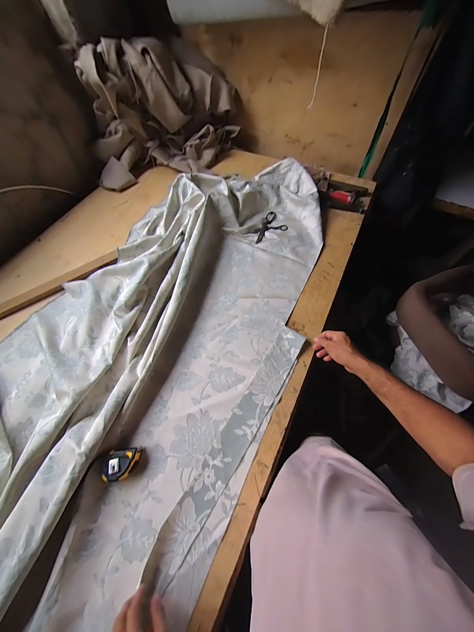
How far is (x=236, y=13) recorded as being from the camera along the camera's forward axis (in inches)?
30.13

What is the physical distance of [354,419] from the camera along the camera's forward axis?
4.356 ft

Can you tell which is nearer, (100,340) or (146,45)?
(100,340)

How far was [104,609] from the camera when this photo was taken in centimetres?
47.5

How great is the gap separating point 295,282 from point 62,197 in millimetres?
1189

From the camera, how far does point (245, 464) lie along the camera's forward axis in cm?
57.7

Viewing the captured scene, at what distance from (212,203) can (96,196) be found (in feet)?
2.06

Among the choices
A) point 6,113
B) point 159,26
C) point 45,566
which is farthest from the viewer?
point 159,26

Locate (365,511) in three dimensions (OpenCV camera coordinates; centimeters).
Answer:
(15.1, 23.0, 26.8)

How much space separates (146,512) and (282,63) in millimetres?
1641

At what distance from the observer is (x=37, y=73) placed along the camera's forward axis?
87.3 cm

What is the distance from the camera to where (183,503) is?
543 millimetres

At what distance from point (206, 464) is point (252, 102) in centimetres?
154.1

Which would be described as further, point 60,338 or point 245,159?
point 245,159

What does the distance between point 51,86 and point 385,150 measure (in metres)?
1.43

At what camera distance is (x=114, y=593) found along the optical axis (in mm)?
486

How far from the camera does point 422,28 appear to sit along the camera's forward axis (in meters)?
0.71

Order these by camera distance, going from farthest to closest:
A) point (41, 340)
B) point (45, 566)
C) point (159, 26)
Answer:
point (159, 26), point (41, 340), point (45, 566)

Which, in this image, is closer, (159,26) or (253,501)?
(253,501)

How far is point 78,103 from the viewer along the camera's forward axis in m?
1.00

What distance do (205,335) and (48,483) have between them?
1.662 ft

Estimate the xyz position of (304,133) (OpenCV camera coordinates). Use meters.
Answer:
(0.331, -0.899, 1.119)

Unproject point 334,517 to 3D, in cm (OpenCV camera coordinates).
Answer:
(12.1, 24.9, 28.1)
